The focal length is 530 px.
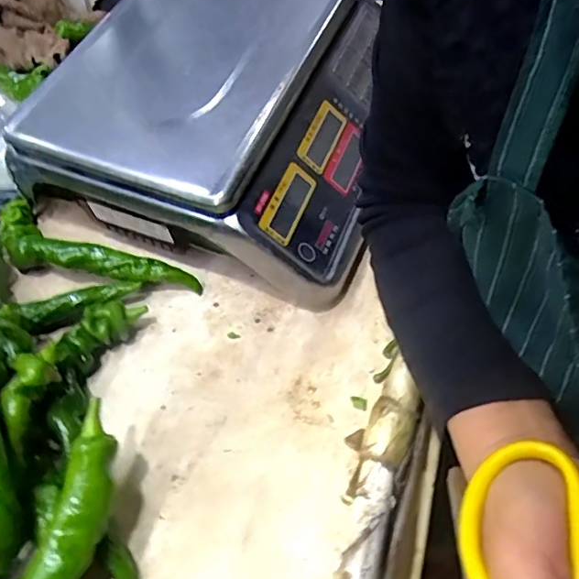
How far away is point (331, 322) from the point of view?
480 millimetres

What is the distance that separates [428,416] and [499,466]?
17.8 centimetres

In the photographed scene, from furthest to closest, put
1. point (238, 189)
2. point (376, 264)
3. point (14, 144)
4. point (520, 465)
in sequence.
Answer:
point (14, 144) → point (238, 189) → point (376, 264) → point (520, 465)

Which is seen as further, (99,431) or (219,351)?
(219,351)

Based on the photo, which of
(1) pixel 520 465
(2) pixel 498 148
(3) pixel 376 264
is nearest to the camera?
(2) pixel 498 148

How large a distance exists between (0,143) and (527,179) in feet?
1.921

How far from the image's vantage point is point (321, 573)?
1.269 feet

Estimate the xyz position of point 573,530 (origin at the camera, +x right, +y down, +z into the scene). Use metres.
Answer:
(0.113, 0.096, 0.225)

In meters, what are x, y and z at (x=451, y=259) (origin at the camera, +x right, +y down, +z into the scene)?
(0.100, -0.019, 0.332)

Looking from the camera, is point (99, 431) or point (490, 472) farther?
point (99, 431)

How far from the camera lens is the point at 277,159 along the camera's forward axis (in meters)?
0.447

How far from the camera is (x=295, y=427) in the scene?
43.8 cm

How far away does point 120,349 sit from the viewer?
46.9 cm

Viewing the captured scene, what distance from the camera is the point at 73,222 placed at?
1.763ft

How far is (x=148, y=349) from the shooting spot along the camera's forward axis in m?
0.470

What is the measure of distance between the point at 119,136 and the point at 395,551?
384 mm

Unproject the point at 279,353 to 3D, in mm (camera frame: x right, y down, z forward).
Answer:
(-9, 55, 468)

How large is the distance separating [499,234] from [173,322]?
0.317 meters

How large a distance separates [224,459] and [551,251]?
0.969 ft

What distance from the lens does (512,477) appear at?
0.812ft

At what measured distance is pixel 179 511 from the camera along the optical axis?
40.8 centimetres

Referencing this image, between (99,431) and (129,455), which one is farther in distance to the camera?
(129,455)

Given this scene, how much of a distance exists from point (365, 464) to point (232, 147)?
26.3 centimetres
